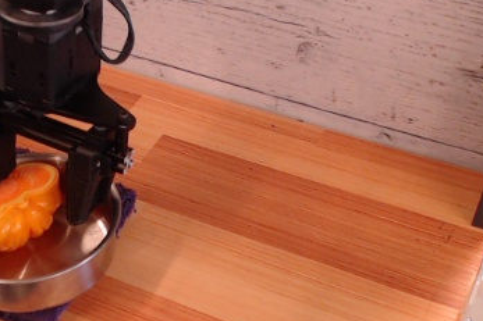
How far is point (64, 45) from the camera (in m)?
0.387
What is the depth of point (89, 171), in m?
0.403
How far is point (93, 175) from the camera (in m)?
0.405
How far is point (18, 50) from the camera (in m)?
0.387
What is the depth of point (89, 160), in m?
0.398
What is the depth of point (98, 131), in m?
0.403
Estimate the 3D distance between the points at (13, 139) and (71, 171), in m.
0.063
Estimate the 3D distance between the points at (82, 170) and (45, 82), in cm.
4.5
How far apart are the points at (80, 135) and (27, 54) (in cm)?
4.8
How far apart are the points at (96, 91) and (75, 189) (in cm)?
4.9
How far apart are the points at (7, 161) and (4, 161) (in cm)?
0.3
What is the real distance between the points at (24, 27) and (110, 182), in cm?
9.8
